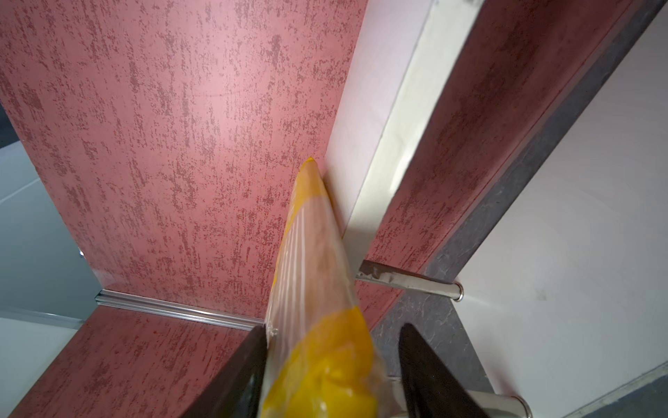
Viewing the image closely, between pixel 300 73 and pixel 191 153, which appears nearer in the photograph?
pixel 300 73

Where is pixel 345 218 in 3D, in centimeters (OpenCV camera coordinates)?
(0.8, 0.7, 12.0)

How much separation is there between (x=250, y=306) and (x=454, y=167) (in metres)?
0.752

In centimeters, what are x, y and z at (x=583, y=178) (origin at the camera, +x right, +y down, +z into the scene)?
(28.7, -2.5, 26.6)

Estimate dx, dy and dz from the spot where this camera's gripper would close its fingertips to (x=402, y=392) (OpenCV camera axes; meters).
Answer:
(0.075, 0.132, 0.148)

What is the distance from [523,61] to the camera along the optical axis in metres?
0.372

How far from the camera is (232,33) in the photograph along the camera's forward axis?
1.176 ft

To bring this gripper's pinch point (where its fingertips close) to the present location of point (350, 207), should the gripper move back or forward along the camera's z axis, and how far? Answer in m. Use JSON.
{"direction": "forward", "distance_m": 0.022}

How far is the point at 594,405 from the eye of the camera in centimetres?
22.0

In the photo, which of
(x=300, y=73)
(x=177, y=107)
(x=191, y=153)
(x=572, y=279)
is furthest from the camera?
(x=191, y=153)

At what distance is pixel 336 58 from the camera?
375 mm

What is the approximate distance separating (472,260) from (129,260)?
0.878 metres

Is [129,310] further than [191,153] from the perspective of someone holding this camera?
Yes

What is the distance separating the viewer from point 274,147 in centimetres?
46.3

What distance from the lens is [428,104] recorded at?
3.43 inches

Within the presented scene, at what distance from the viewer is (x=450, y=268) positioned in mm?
534

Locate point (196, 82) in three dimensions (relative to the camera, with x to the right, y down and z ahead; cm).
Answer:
(-22.6, -19.0, 39.8)

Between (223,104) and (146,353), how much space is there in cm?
78.4

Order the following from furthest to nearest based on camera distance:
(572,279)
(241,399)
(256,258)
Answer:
(256,258) → (572,279) → (241,399)

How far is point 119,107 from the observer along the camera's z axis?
424 millimetres

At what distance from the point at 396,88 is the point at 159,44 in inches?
17.61

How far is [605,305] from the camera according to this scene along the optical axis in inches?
8.87

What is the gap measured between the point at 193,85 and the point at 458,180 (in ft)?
1.767

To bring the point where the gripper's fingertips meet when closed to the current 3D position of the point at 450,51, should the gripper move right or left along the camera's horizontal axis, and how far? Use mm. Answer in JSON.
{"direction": "right", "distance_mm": 41}

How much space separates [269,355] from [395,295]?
749mm

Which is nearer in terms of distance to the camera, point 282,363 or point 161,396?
point 282,363

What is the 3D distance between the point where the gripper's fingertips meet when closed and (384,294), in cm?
71.8
